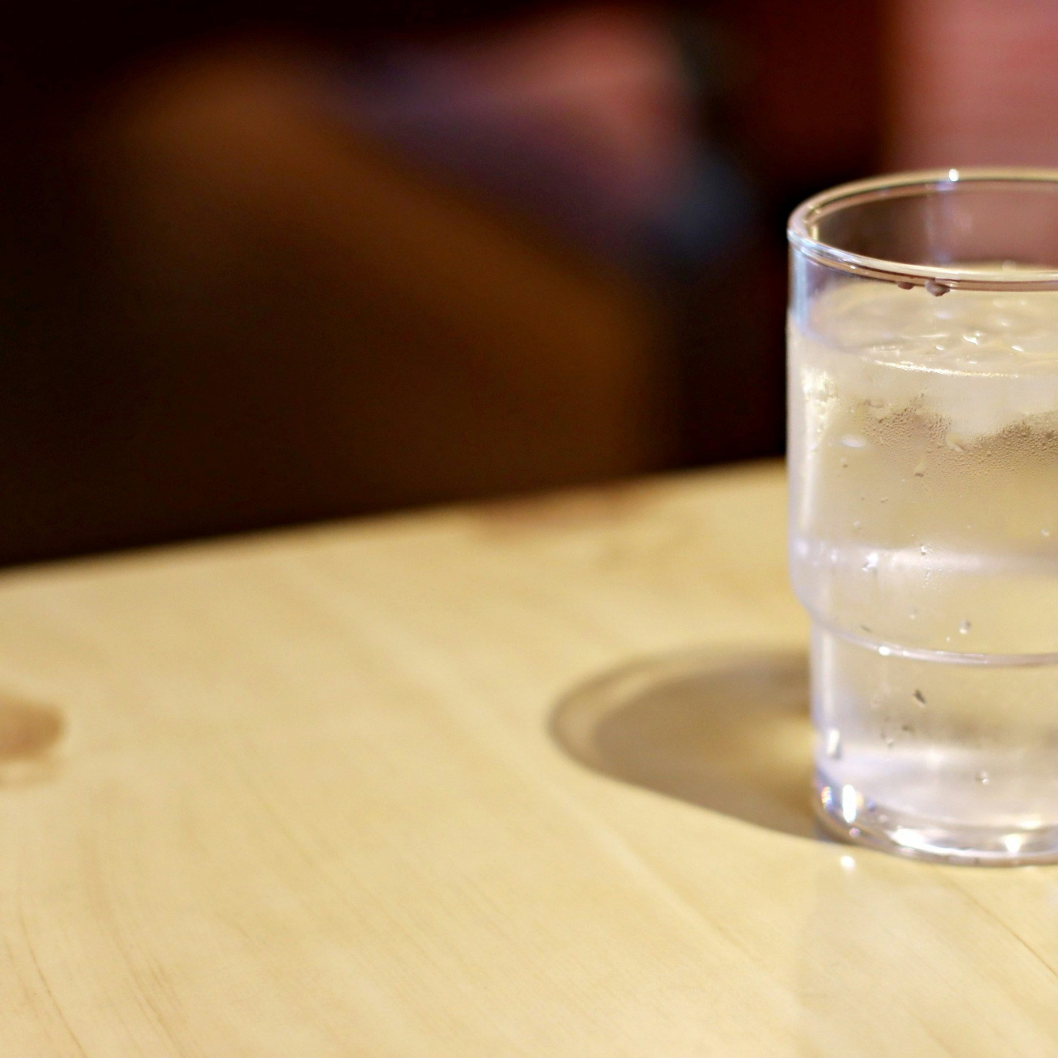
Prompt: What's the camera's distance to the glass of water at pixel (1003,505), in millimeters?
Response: 415 mm.

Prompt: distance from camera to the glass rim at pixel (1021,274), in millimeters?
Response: 404 mm.

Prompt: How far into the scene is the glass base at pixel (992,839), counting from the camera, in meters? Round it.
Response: 0.43 m.

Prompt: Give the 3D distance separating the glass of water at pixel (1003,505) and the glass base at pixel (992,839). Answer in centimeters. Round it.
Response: 6 cm.

